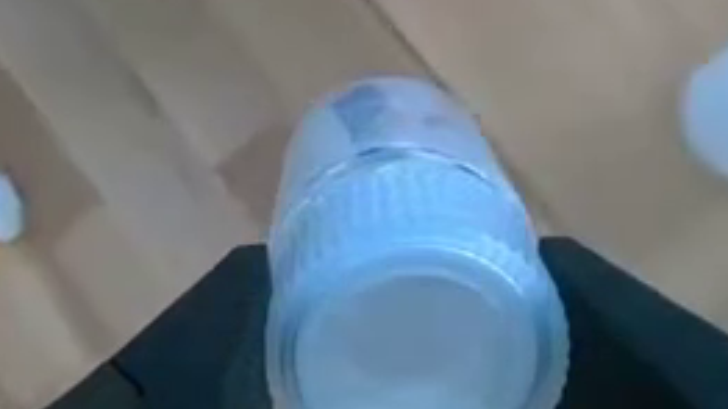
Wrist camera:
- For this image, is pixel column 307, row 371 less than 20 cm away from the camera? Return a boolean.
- True
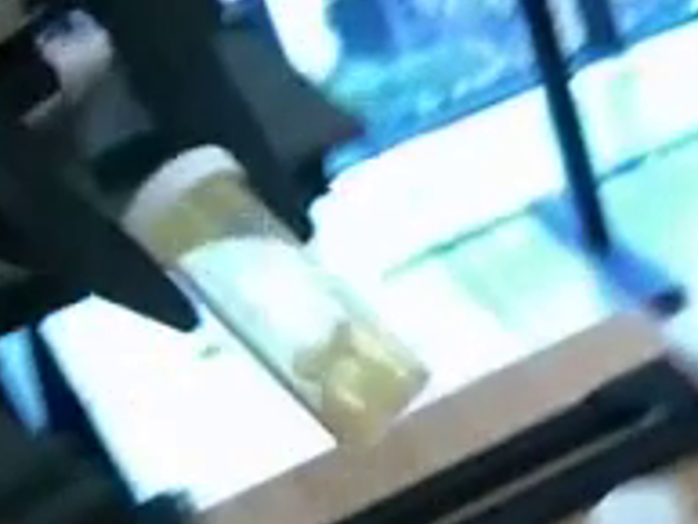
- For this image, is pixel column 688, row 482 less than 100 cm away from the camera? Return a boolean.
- True
